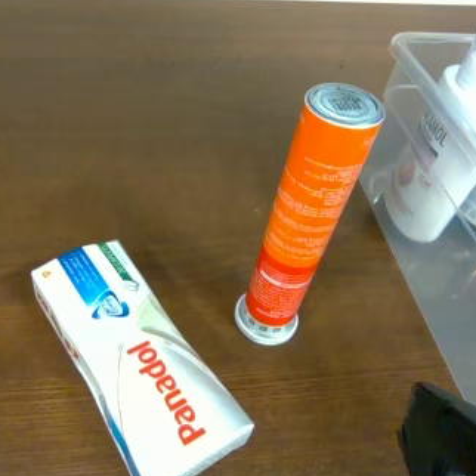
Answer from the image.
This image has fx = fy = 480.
Does the orange cylindrical tube at x=343, y=113 lie on the left-hand or right-hand side of the gripper?
=> right
What's the remaining forward stroke to the orange cylindrical tube at x=343, y=113, in cm? Just the number.
=> 9.2
